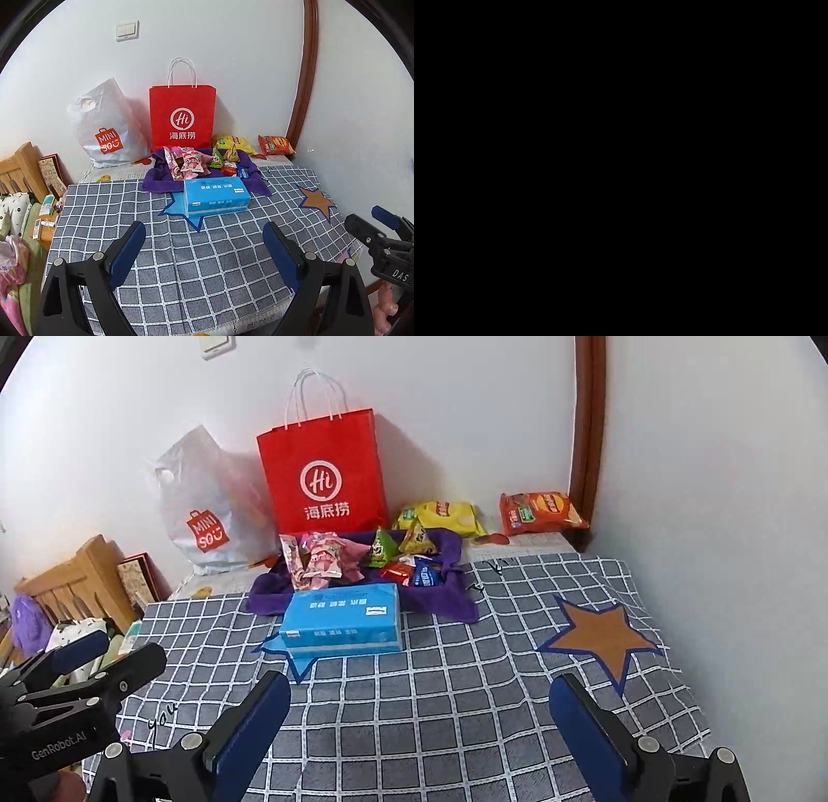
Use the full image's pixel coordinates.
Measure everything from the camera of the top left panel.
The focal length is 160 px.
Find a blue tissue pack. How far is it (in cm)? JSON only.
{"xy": [216, 198], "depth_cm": 36.5}
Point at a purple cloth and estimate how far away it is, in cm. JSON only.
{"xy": [155, 183], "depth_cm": 42.6}
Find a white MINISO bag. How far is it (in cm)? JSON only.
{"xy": [104, 129], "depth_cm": 43.9}
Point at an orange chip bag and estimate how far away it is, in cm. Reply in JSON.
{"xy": [276, 145], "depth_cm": 70.1}
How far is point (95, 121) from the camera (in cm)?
40.4
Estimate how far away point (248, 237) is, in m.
0.341
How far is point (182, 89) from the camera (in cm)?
46.4
